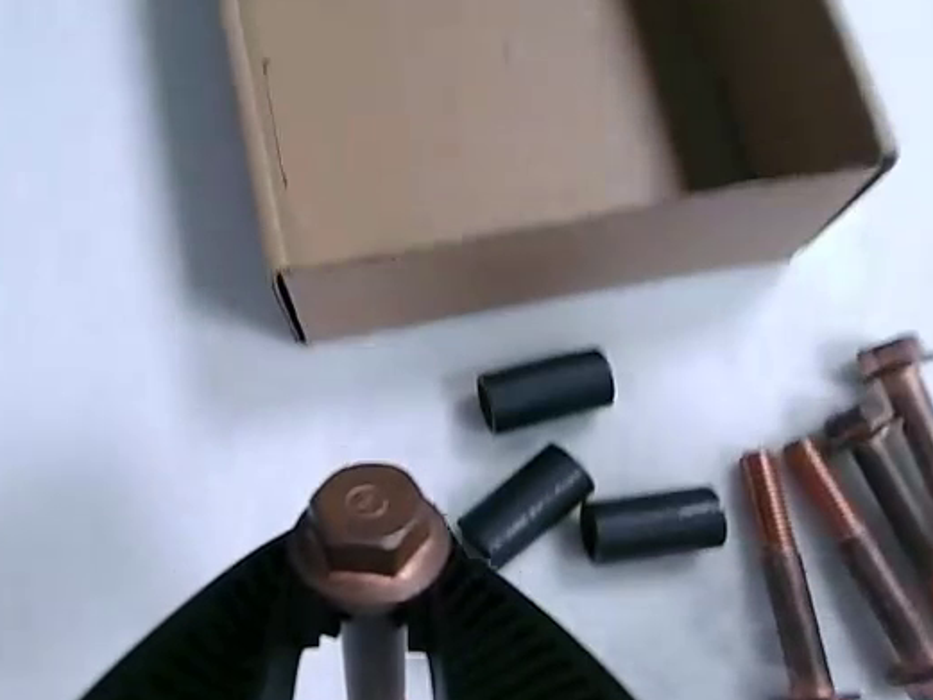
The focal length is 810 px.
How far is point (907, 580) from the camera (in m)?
0.220
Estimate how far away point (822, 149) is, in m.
0.212
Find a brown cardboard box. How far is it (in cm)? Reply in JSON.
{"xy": [459, 156], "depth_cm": 25.1}
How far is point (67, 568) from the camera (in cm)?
22.2
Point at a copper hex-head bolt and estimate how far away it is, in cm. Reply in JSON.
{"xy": [932, 670], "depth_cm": 20.7}
